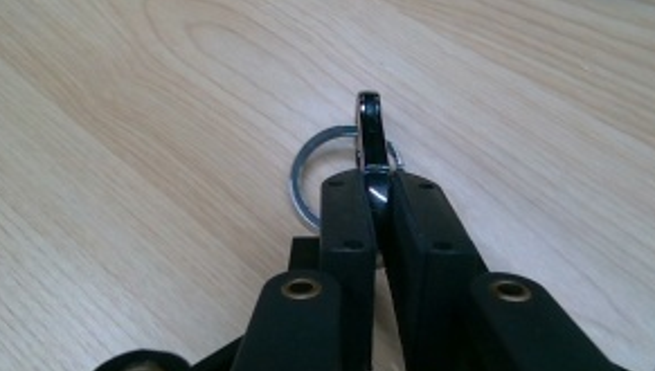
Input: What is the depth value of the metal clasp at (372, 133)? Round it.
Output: 10cm
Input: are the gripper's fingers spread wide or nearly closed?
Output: nearly closed
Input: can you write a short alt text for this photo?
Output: a black two-fingered gripper holds a shiny metal piece with a ring over a light wood-grain surface.
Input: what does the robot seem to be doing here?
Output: it seems to be gripping a small shiny metal item with a ring on it.
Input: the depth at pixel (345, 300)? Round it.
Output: 8cm
